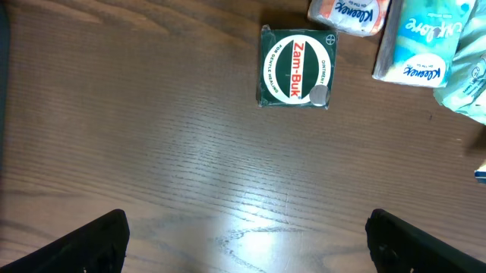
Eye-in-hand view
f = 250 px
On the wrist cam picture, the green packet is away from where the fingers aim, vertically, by 0.04 m up.
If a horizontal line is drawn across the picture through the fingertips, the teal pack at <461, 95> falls above it.
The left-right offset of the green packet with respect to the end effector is 0.04 m right.
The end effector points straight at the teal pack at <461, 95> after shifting 0.18 m right and 0.01 m up.
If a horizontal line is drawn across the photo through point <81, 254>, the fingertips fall above it.
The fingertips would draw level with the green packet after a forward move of 0.14 m.
